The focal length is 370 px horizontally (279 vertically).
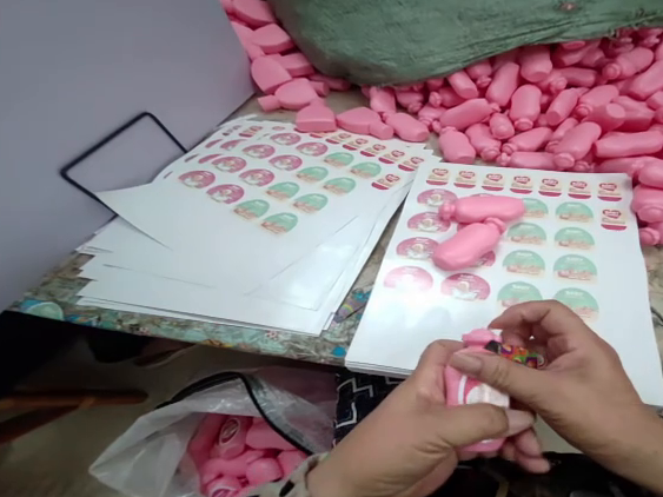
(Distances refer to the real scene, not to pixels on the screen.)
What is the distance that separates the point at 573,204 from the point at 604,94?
268 mm

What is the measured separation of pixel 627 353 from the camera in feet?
0.783

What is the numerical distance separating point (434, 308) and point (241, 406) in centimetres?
25.8

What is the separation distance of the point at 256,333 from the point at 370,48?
50.6 cm

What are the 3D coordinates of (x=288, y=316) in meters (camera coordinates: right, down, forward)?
(-0.035, 0.085, 0.372)

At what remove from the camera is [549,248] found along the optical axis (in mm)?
324

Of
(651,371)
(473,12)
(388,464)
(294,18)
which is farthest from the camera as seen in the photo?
(294,18)

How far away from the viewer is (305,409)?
0.417m

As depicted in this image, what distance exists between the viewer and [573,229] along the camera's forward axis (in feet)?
1.092

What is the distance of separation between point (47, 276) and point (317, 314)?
0.982 feet

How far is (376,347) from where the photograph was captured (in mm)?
303

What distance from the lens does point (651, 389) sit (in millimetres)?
215

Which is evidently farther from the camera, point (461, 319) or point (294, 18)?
point (294, 18)

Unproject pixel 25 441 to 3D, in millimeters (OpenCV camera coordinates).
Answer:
(-738, 657, 1185)

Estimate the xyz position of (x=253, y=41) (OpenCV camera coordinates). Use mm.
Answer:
(-114, -445, 687)

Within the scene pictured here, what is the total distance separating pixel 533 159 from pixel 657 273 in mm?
234

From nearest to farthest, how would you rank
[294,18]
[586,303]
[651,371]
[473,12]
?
[651,371] → [586,303] → [473,12] → [294,18]

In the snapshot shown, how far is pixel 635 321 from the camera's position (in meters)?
0.253

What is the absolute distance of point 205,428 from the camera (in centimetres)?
56.8

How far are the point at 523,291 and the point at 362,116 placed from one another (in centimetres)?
42.3

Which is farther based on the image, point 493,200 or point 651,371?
point 493,200

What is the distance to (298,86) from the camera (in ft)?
2.069

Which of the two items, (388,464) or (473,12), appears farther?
(473,12)
